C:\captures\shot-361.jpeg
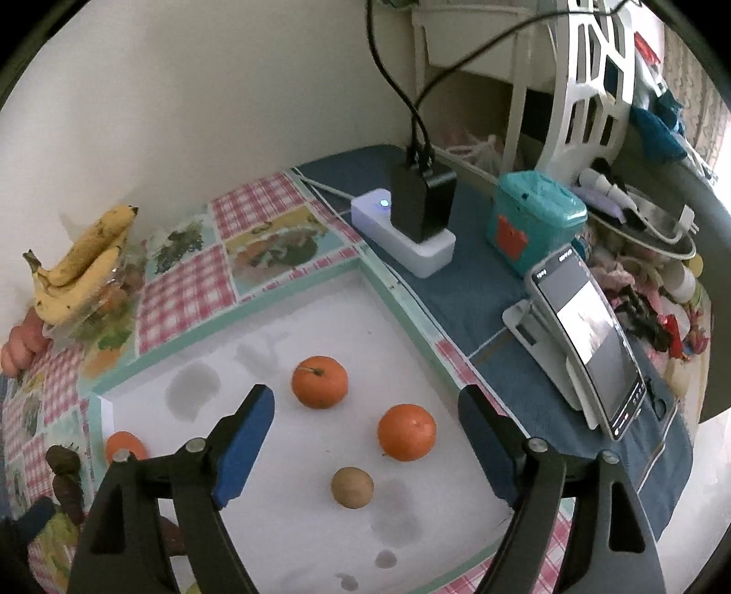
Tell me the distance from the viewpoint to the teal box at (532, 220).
Around 20.0 cm.
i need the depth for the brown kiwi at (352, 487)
Roughly 13.7 cm.
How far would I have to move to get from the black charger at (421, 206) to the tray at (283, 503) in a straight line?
Approximately 23.8 cm.
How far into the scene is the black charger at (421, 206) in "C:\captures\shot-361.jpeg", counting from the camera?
It's 20.7 cm away.
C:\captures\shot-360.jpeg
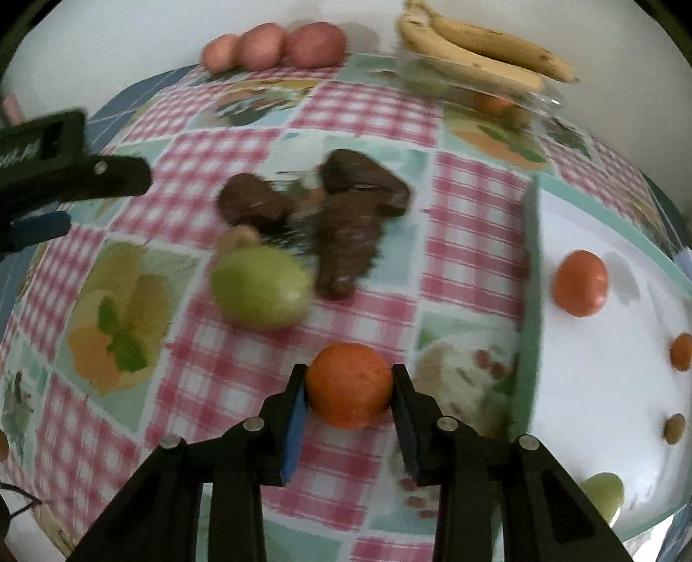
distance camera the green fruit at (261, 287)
Roughly 11.1 cm from the viewpoint.
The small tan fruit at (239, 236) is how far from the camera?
About 13.8 cm from the camera.
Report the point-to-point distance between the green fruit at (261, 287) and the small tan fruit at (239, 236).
~4.3 cm
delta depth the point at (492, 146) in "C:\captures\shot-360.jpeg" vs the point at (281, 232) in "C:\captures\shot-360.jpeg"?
by 3.8 cm
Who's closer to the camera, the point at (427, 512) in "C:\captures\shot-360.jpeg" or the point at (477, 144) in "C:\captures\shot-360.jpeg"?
Should be the point at (427, 512) in "C:\captures\shot-360.jpeg".
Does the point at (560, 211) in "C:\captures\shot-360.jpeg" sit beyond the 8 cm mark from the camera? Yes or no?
Yes
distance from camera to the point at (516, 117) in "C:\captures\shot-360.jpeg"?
Approximately 21.3 cm.
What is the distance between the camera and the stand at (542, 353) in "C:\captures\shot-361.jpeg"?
It's about 19.8 cm away.
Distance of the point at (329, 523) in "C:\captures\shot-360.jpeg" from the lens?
Estimated at 9.2 cm.
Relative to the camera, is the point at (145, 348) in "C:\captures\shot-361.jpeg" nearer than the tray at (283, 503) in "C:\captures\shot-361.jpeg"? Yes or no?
No
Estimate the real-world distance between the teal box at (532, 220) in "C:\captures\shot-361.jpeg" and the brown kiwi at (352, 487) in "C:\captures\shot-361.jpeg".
Looks like 24.3 cm.
